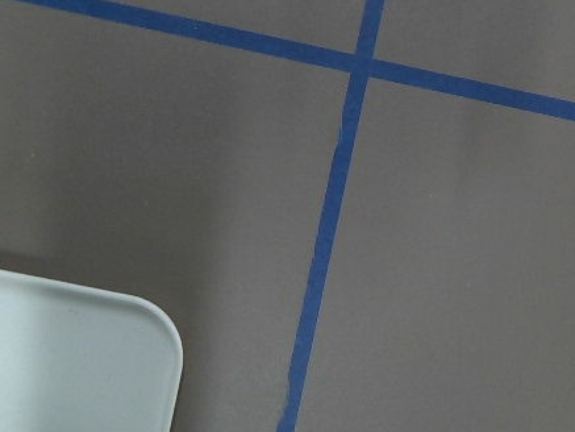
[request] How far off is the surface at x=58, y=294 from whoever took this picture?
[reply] It's about 34.0 cm away.
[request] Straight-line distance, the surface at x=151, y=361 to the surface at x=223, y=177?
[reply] Best guess: 11.0 cm.
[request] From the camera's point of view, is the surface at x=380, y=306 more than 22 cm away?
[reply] yes
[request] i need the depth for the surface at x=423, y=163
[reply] Maybe 33.6 cm.
